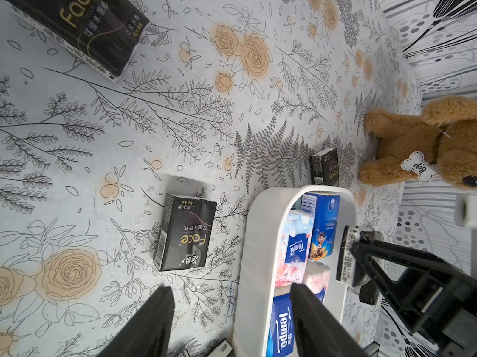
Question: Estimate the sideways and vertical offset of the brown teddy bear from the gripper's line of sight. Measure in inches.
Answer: 14.1 right / 0.4 up

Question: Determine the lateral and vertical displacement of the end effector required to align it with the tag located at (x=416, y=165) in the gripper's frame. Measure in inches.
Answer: 13.3 right / 2.1 down

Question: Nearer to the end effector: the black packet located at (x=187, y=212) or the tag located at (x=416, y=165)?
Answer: black packet

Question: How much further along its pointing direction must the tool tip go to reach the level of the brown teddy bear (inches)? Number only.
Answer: 9.6

